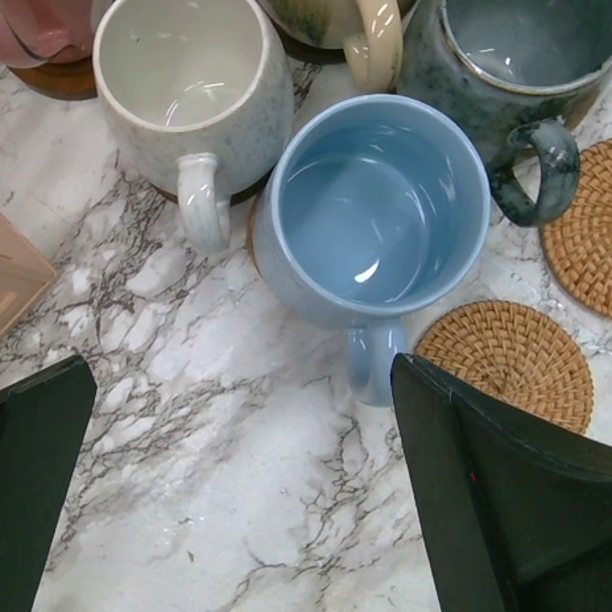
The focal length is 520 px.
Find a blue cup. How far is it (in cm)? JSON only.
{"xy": [373, 215], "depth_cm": 29.1}
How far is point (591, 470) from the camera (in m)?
0.07
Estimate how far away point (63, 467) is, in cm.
12.8
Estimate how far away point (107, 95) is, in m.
0.22
